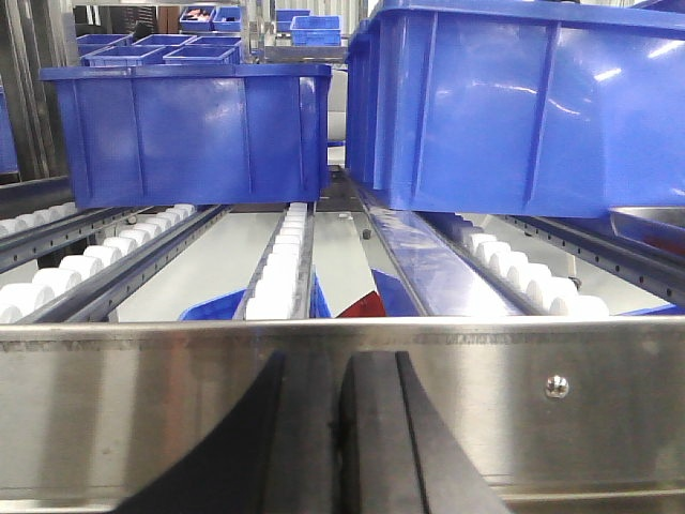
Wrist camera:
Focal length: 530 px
Is it the case that the spot at [239, 339] lies farther from the camera than the spot at [262, 298]? Return a boolean.
=> false
I need the actual distance from the spot at [241, 344] to the spot at [265, 200], not the on-screen one.
=> 51.0 cm
Which one is less deep in the scene, the spot at [339, 365] or the spot at [265, 200]?
=> the spot at [339, 365]
I want to know how far the spot at [262, 298] is from the spot at [339, 365].
=> 11.3 cm
What depth would a depth sensor at the camera report for the spot at [241, 344]?
=> 19.1 cm
